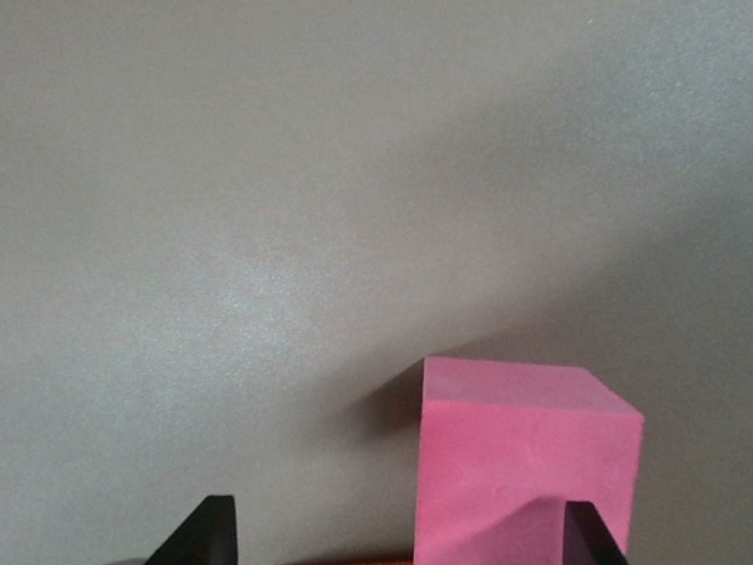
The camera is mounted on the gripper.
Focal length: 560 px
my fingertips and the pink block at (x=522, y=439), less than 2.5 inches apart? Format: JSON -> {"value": true}
